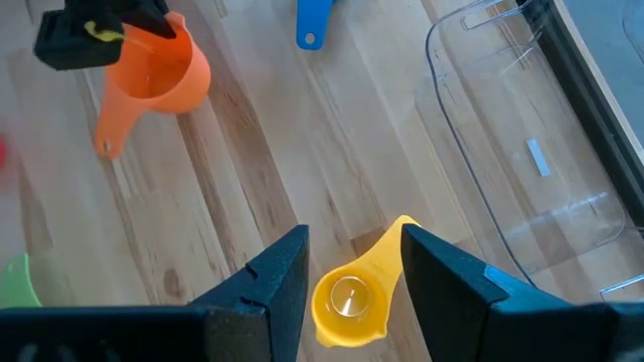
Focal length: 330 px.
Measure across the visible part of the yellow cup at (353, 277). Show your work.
True span ≈ 5.9 cm
Edges: (332, 271), (394, 289)
Span in the image = √((394 − 332)² + (289 − 271)²) = 65 px
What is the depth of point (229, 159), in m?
0.364
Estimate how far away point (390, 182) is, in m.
0.350
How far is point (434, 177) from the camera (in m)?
0.347
